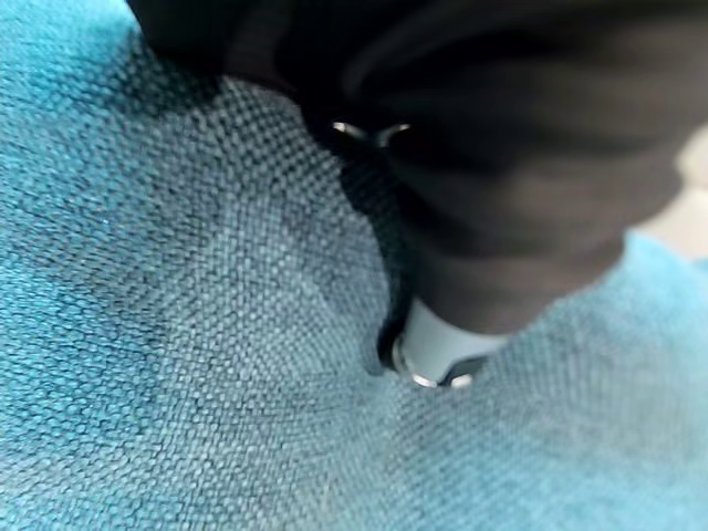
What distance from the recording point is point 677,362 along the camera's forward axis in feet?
0.375

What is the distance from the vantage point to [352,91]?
64 mm

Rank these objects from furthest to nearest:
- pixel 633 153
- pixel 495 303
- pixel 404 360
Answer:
1. pixel 404 360
2. pixel 495 303
3. pixel 633 153

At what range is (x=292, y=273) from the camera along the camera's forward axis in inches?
3.38

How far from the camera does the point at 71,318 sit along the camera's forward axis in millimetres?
77

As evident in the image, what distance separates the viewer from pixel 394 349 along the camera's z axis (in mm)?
98

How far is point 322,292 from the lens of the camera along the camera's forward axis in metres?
0.089

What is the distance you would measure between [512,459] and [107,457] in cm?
10.7

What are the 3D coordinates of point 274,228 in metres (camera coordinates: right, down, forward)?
(-0.021, -0.014, 0.084)

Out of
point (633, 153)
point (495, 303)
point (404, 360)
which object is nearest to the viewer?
point (633, 153)

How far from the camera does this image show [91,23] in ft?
0.240

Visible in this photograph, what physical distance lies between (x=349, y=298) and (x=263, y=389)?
0.031 m

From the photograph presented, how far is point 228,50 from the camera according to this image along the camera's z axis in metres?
0.066

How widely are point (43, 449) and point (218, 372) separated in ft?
0.132

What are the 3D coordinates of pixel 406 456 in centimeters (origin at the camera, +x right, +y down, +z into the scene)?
(1.3, 5.0, 10.3)

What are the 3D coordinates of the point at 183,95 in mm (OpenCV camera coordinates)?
(-39, -42, 76)

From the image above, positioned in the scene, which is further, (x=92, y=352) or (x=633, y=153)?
(x=92, y=352)

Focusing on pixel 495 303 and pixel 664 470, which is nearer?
pixel 495 303

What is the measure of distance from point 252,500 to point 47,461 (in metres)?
0.046

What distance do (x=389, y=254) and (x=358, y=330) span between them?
22 mm

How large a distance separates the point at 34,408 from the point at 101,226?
4.3 centimetres

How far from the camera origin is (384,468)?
10.1cm

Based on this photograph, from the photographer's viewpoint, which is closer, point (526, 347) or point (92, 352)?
point (92, 352)
